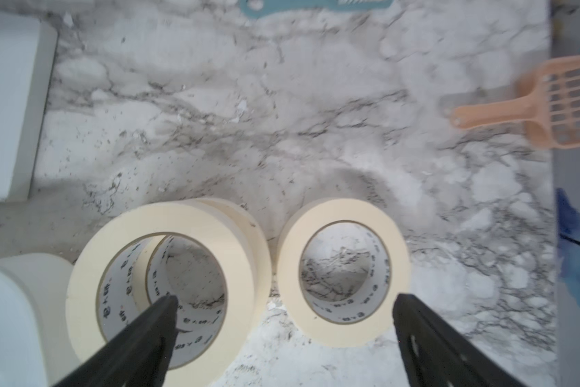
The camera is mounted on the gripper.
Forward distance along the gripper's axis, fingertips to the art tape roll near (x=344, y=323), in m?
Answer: Still 0.059 meters.
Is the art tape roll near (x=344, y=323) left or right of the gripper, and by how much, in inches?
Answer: 2.1 inches to the right to line up with the art tape roll near (x=344, y=323).
